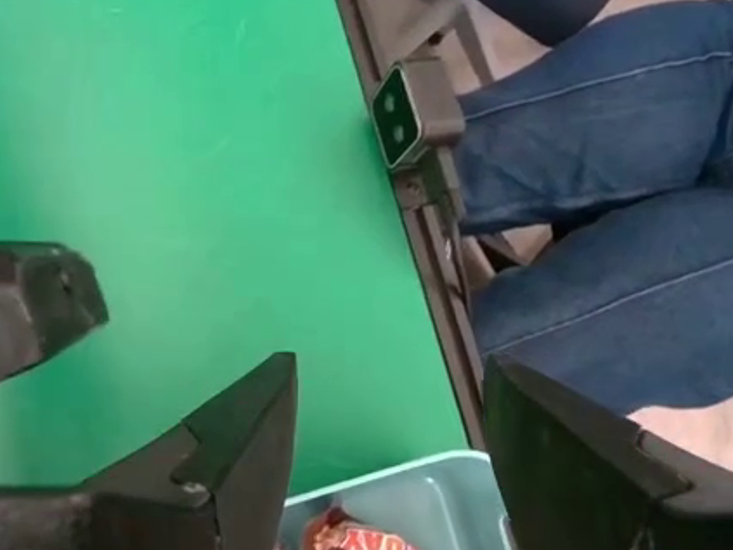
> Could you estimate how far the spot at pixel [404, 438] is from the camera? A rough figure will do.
Around 29 cm.
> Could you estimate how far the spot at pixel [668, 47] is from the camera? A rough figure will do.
Around 55 cm.
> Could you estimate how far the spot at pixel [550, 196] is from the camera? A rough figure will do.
Around 57 cm.
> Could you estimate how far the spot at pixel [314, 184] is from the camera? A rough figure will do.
Around 31 cm.
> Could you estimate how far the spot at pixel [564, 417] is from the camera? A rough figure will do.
Around 8 cm.
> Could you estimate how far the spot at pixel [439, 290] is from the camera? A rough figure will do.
Around 31 cm.
